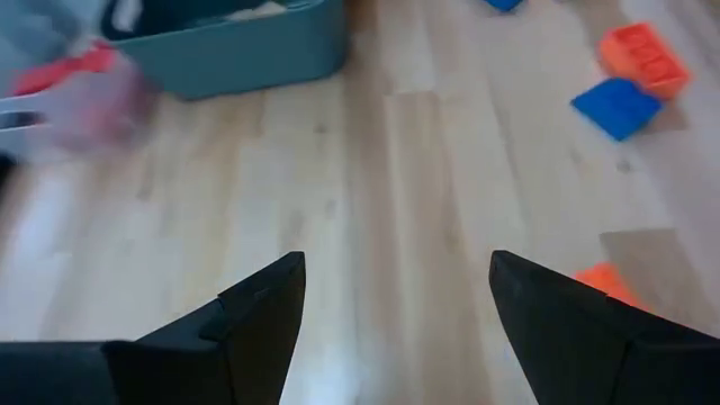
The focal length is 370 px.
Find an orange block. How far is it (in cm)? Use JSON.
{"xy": [638, 57], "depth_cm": 27.5}
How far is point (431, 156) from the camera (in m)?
0.286
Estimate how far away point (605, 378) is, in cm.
6.3
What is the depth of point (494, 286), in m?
0.104
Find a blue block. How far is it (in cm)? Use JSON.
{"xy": [621, 108], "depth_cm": 26.2}
